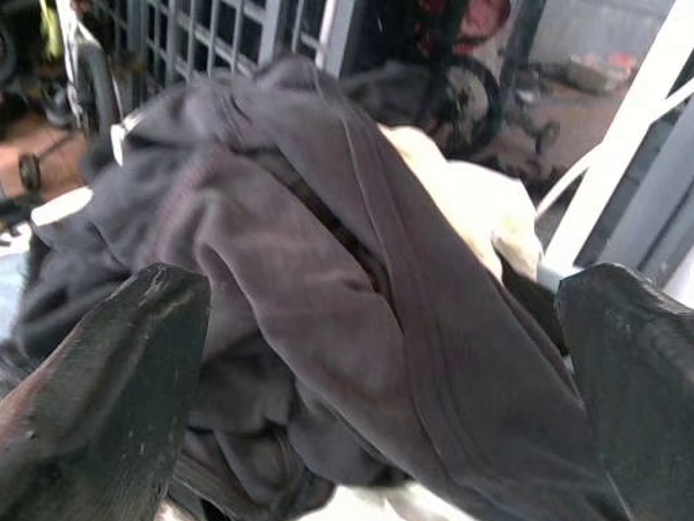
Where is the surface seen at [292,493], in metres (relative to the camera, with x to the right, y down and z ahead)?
(-0.024, 0.103, 0.243)

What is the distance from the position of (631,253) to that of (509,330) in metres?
0.524

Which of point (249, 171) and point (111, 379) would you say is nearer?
point (111, 379)

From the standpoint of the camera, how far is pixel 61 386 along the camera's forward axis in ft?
0.206

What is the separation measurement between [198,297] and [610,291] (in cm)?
6.7

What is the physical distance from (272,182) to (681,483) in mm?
179

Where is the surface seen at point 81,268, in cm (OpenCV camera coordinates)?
(-11.9, 0.4, 24.5)

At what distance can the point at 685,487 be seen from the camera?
0.068 meters

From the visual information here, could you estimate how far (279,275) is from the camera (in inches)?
7.92

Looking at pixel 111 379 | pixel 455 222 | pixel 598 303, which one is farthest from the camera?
pixel 455 222

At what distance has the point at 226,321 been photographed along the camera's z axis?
0.212m

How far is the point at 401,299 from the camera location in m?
0.217

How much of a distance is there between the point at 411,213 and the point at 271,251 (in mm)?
60

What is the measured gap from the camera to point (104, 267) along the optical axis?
23.9 centimetres

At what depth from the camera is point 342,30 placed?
0.896 meters

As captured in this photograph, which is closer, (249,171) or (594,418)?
(594,418)

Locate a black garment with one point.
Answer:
(317,274)

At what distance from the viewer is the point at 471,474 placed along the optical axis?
216 millimetres
